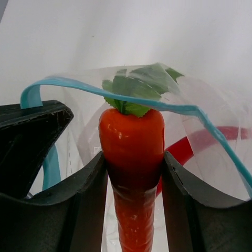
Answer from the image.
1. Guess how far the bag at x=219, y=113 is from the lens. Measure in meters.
0.244 meters
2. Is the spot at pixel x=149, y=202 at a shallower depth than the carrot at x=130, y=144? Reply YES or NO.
NO
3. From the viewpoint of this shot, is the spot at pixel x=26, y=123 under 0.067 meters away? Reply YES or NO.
NO
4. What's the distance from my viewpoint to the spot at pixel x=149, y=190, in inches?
5.2 inches
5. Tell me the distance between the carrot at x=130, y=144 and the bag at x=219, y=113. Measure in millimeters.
175 millimeters
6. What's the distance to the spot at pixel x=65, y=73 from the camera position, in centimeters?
36.9 centimeters
